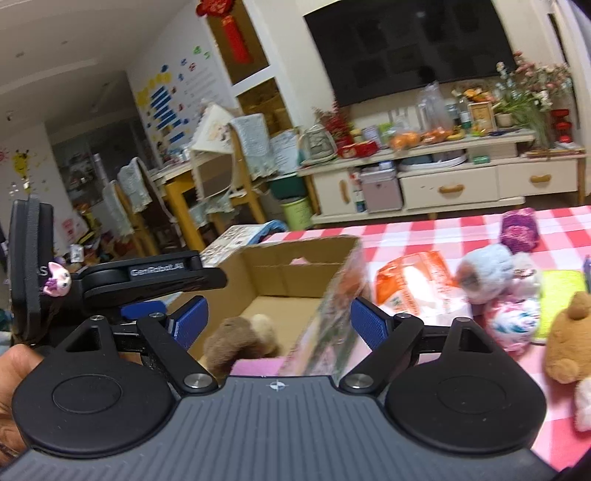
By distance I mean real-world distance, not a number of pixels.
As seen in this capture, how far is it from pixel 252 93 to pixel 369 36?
3.230ft

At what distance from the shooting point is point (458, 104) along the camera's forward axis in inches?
43.31

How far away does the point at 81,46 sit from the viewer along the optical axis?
163.7cm

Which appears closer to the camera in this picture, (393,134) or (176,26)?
(393,134)

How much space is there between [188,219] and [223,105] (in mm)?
977

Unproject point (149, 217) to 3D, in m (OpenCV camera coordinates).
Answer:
(-1.018, -0.117, 1.945)

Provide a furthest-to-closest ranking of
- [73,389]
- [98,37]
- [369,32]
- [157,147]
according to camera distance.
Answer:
[157,147], [98,37], [369,32], [73,389]

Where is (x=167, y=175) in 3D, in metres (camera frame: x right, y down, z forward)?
(-0.763, -0.380, 1.702)

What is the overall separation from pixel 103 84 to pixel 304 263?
147.20 inches

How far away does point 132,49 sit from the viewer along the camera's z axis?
216.6 cm

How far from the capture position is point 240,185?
1.810 meters

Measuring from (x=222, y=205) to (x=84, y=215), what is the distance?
2.413 metres

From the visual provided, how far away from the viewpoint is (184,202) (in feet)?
6.024

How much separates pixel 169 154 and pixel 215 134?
1355mm

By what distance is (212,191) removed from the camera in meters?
1.845

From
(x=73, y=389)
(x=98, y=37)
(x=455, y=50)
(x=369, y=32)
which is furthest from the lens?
(x=98, y=37)

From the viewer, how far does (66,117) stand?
9.141ft

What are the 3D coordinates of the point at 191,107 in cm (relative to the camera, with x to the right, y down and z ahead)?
(-83.0, -114.4, 224.1)

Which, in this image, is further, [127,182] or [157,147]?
[157,147]

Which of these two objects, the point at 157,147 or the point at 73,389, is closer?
the point at 73,389

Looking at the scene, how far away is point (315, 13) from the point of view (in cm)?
125.1

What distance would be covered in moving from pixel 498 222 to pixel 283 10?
1.811 meters

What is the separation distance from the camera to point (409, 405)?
0.045 meters
